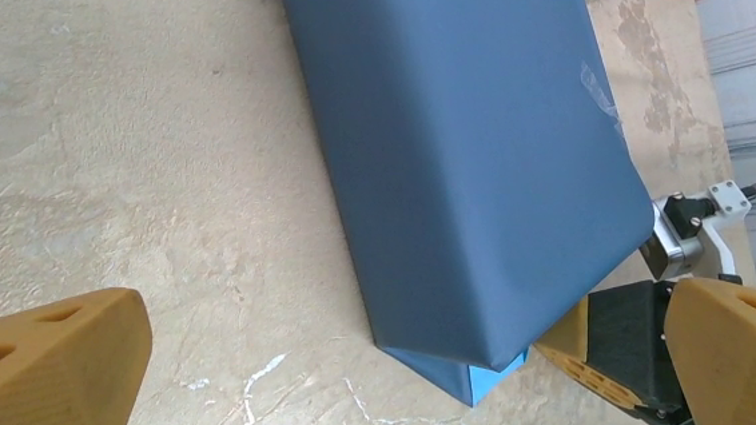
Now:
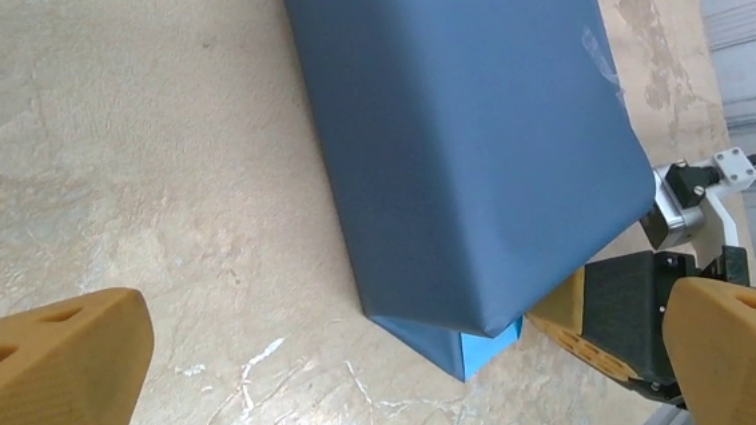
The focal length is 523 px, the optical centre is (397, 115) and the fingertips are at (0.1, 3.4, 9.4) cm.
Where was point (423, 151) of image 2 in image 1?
[422, 174]
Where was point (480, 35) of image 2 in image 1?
[476, 63]
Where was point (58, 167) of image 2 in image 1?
[75, 187]
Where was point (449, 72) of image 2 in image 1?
[446, 99]
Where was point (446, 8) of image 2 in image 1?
[444, 38]
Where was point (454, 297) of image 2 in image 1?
[460, 324]
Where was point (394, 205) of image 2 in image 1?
[393, 226]
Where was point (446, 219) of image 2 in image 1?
[444, 241]
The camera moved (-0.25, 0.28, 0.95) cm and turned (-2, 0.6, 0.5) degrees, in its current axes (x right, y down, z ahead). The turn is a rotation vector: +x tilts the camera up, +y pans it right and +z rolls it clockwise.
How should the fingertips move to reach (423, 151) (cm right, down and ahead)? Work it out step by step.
Same point in image 1: (422, 174)
Lens distortion: small
Without the rotation = (422, 174) rotated by (2, -0.6, -0.5) degrees = (417, 155)
Parallax in x = 417 - 423 = -6 px, too small to triangulate
Depth ≈ 18.4 cm
Right of the camera = (x - centre x) * depth / focal length = (423 - 397) * 18.4 / 523 = 0.9 cm
Down from the camera = (y - centre y) * depth / focal length = (151 - 115) * 18.4 / 523 = 1.3 cm
Offset = (right, down, depth) - fingertips = (0.9, 1.3, 18.4) - (0.1, 3.4, 9.4) = (0.8, -2.1, 9.0) cm
Would the fingertips close on that exact spot? no
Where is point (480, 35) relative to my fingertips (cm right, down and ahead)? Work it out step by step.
Same point in image 1: (476, 63)
Lens distortion: small
Without the rotation = (476, 63) rotated by (2, -0.6, -0.5) degrees = (470, 44)
Parallax in x = 470 - 480 = -10 px
Pixels from centre = 470 - 397 = 73 px
Depth = (focal length * move right - pixels from centre * move ahead) / parallax = (523 * (-0.25) - 73 * 0.95) / (-10) = (-130.75 - 69.35) / (-10) = -200.1 / (-10) = 20.0 cm
Right of the camera = (x - centre x) * depth / focal length = (480 - 397) * 20.0 / 523 = 3.2 cm
Down from the camera = (y - centre y) * depth / focal length = (35 - 115) * 20.0 / 523 = -3.1 cm
Offset = (right, down, depth) - fingertips = (3.2, -3.1, 20.0) - (0.1, 3.4, 9.4) = (3.1, -6.5, 10.6) cm
Would the fingertips close on that exact spot? no
